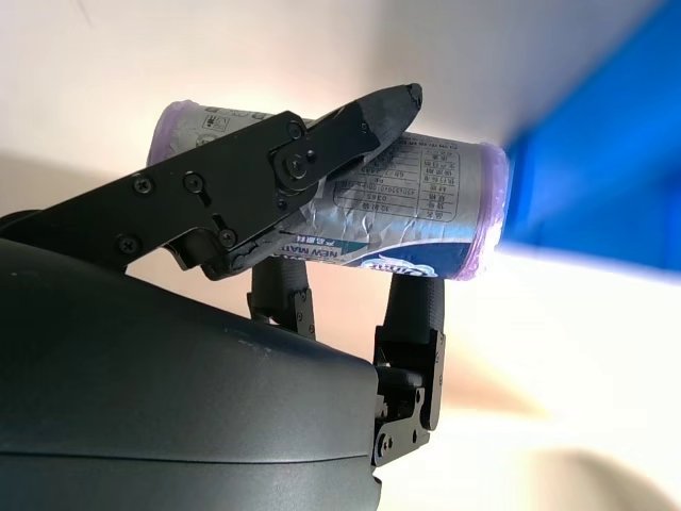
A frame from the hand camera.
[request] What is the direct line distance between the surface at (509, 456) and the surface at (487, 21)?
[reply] Approximately 35.6 inches
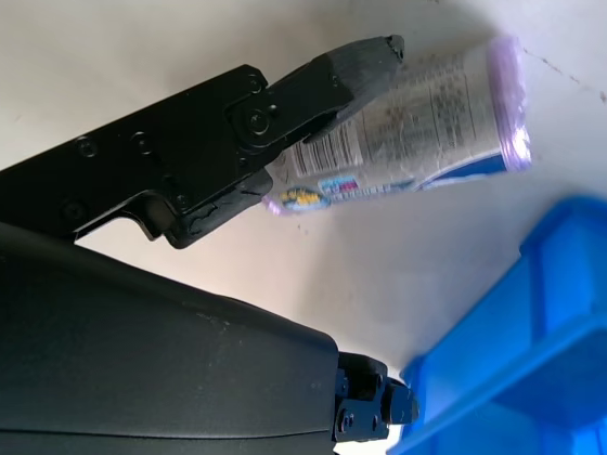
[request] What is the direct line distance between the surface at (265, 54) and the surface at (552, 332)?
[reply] Approximately 6.7 inches
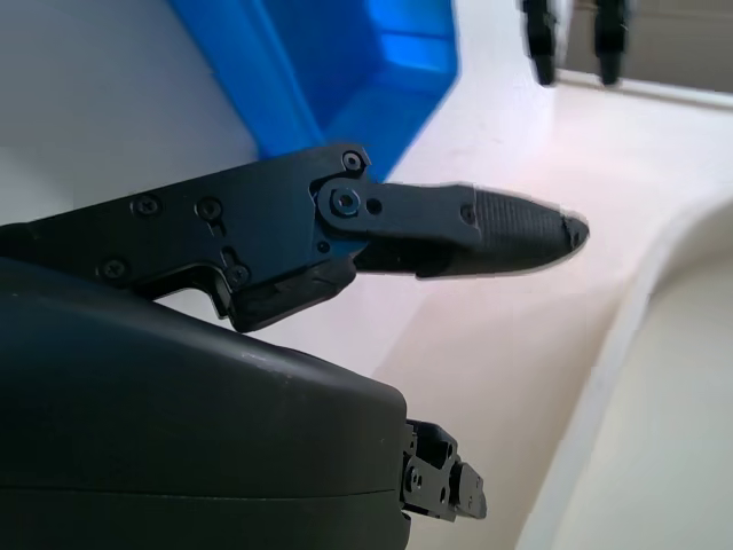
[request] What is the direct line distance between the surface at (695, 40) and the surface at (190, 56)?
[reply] Approximately 62.6 inches
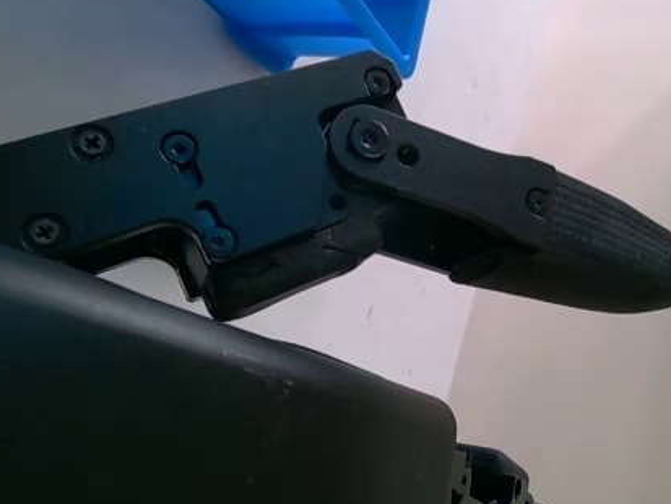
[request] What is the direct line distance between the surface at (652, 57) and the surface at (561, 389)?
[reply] Approximately 18.9 inches
